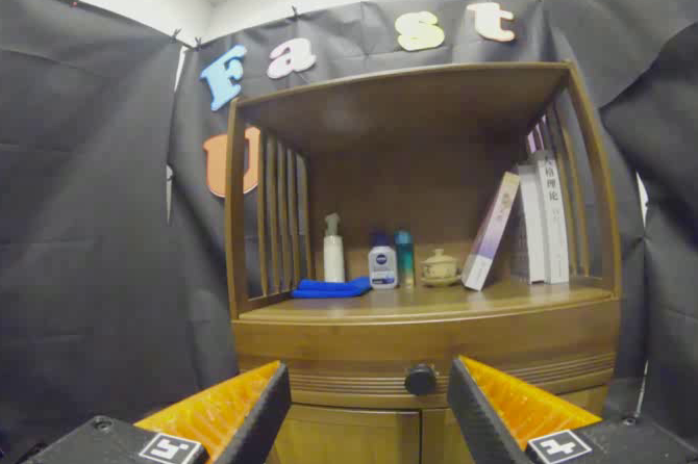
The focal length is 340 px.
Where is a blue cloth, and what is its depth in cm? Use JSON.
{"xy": [312, 290], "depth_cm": 63.6}
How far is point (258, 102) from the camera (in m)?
0.503
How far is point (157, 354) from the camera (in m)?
0.955
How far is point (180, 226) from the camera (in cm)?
117.1
